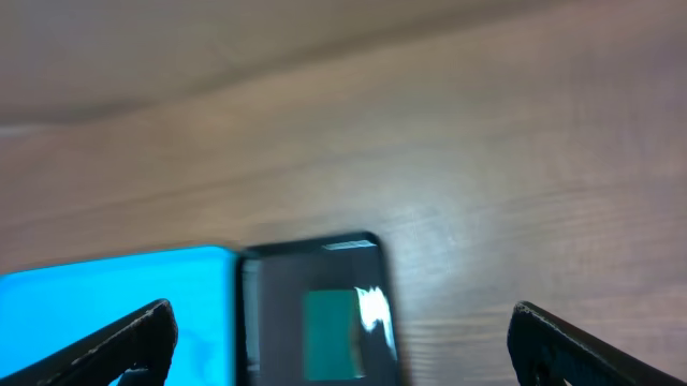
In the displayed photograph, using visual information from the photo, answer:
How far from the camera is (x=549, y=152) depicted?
0.409m

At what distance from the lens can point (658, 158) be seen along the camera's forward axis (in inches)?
15.03

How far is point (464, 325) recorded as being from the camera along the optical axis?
14.91 inches

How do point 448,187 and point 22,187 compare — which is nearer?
point 448,187

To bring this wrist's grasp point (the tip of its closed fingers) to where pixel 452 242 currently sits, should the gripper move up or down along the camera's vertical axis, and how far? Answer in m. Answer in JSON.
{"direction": "down", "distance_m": 0.025}

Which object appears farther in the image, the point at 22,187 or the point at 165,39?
the point at 22,187

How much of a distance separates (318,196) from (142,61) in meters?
0.313

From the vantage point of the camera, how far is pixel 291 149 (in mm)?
486

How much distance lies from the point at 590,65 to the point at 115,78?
2.129 feet

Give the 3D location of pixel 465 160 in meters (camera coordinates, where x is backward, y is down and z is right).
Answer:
(-0.428, -0.038, 0.154)

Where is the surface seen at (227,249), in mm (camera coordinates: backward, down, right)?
(-458, 76, -149)

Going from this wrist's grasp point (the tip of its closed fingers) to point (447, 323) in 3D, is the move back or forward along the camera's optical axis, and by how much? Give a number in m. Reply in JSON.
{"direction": "forward", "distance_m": 0.288}

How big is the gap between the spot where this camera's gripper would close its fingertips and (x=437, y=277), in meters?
0.330

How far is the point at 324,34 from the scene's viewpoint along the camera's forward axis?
1.592 ft

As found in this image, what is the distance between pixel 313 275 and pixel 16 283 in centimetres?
46.4

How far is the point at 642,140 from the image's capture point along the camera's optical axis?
39.0 cm

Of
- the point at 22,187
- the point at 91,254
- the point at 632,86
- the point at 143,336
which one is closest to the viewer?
the point at 143,336

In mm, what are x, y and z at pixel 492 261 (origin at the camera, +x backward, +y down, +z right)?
(-390, 78, 171)

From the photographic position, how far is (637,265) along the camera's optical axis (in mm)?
358

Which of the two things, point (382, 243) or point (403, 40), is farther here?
point (403, 40)

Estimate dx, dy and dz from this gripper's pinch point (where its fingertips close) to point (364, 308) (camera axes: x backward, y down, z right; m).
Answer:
(-0.309, 0.101, 0.028)

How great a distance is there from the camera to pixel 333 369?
36.5cm

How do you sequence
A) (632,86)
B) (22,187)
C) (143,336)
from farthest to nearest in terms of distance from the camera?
(22,187) > (632,86) > (143,336)

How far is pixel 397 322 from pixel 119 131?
520 millimetres

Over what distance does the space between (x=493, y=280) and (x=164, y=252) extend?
1.375 ft

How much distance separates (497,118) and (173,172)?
45.9cm

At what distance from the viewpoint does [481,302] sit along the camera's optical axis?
1.250 feet
